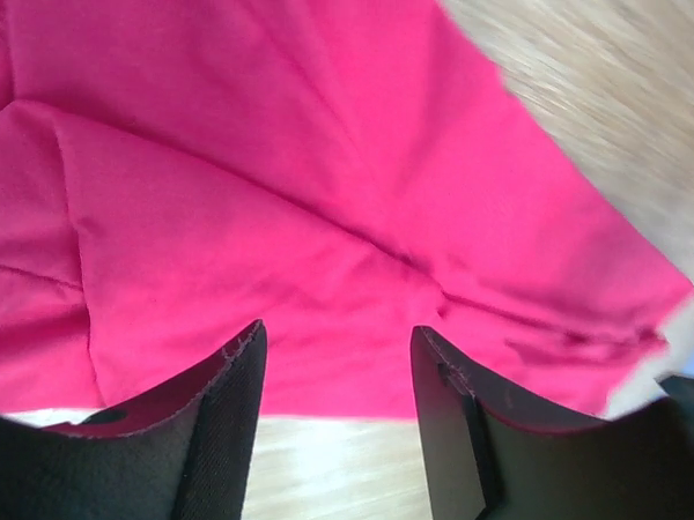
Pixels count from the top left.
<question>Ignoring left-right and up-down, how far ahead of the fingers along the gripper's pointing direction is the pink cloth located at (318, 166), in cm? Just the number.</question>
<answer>7.6</answer>
